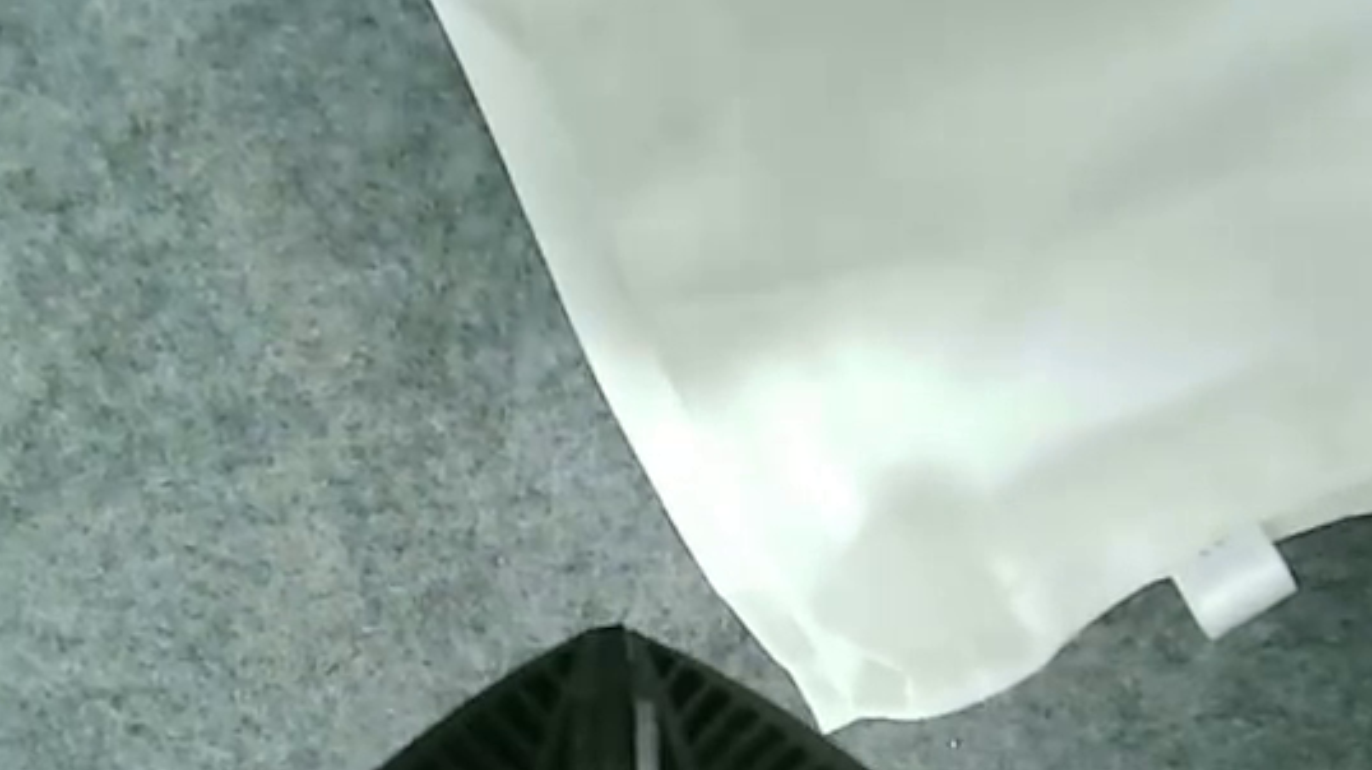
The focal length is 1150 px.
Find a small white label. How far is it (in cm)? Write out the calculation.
Pixel: (1235, 587)
Edge pixels: (1190, 607), (1279, 553)
Apparent size = √((1279 − 1190)² + (607 − 553)²) = 104 px
True size ≈ 1.5 cm
Depth = focal length × true size ÷ apparent size = 1150 × 1.5 ÷ 104 = 16.6 cm
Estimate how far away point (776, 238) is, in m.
0.15
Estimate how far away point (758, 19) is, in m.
0.14
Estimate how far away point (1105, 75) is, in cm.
14.4
